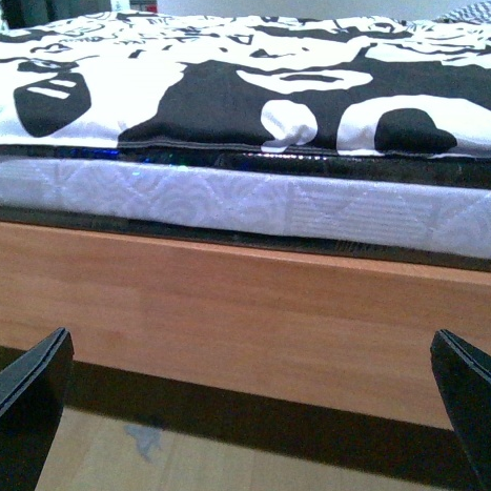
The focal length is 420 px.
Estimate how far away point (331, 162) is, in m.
0.296
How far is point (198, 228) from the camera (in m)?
0.347
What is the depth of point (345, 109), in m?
0.302
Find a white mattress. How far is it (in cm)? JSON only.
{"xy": [477, 223], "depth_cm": 29.5}
